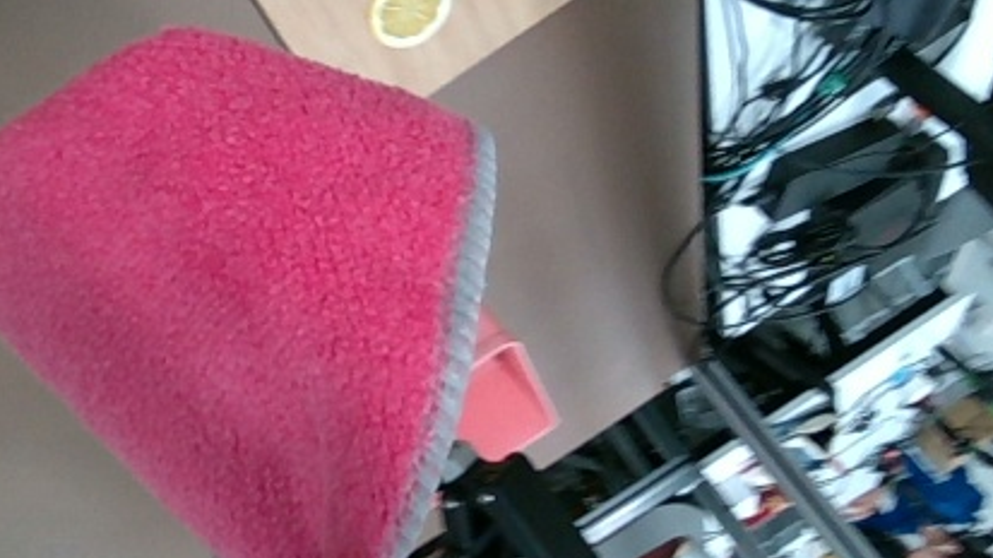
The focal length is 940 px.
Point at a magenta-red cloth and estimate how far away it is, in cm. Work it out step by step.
Pixel: (227, 236)
Opposite edges: (96, 432), (469, 123)
Apparent size = sqrt((469 - 96)**2 + (432 - 123)**2) = 484 px
Actual size ~ 9.9 cm
Depth = focal length * actual size / apparent size = 940 * 9.9 / 484 = 19.2 cm
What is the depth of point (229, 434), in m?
0.174
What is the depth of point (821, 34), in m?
0.830
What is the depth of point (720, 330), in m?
1.265
